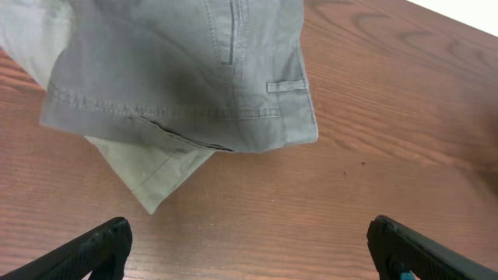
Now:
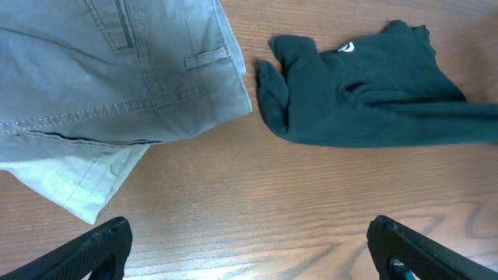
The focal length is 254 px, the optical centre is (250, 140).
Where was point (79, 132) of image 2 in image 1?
[173, 127]
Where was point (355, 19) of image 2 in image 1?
[407, 78]
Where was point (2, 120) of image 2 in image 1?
[125, 103]
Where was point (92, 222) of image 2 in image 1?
[151, 212]
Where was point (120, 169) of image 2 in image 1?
[186, 168]
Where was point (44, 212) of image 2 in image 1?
[112, 193]
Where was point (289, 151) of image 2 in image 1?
[333, 186]
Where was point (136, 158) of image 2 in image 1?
[200, 161]
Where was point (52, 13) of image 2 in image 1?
[184, 26]
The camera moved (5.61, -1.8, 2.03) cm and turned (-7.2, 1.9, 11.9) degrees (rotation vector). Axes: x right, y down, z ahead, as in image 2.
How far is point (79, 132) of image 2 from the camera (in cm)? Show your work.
Same point in image 1: (173, 127)
Lens distortion: small
Without the rotation = (173, 127) rotated by (7.2, -1.9, -11.9) degrees = (158, 112)
Parallax in x = 158 - 79 = 79 px
Pixels from centre = 158 - 250 = -92 px
Depth = (focal length * move right - pixels from centre * move ahead) / parallax = (254 * 5.61 - (-92) * 2.03) / 79 = (1424.94 - (-186.76)) / 79 = 1611.7 / 79 = 20.4 cm
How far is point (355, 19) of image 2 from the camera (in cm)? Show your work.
Same point in image 1: (407, 78)
Lens distortion: small
Without the rotation = (407, 78) rotated by (7.2, -1.9, -11.9) degrees = (383, 13)
Parallax in x = 383 - 355 = 28 px
Pixels from centre = 383 - 250 = 133 px
Depth = (focal length * move right - pixels from centre * move ahead) / parallax = (254 * 5.61 - 133 * 2.03) / 28 = (1424.94 - 269.99) / 28 = 1154.95 / 28 = 41.2 cm
